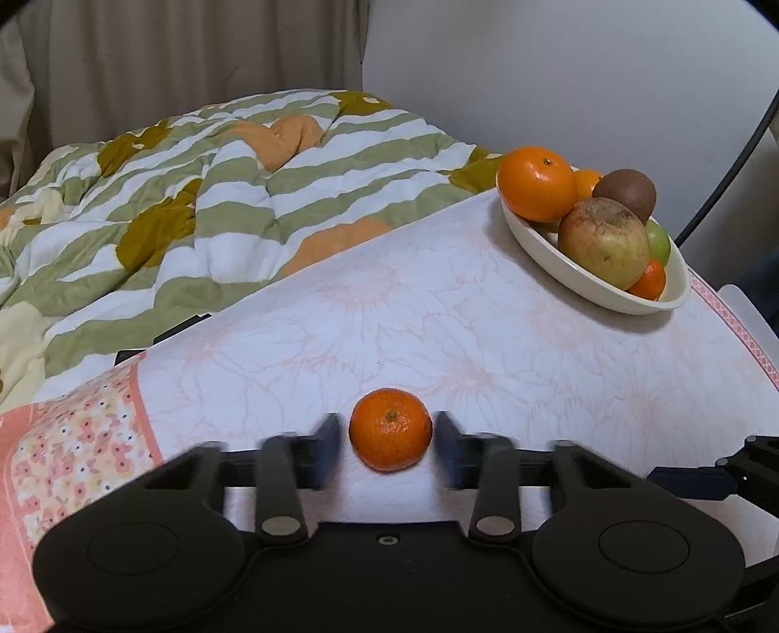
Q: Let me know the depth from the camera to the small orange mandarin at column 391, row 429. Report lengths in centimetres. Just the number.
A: 14.3
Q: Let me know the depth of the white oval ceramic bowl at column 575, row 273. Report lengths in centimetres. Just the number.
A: 21.4
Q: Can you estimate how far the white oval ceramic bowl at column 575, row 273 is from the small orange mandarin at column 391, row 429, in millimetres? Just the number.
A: 161
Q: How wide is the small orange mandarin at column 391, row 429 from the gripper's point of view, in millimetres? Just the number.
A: 35
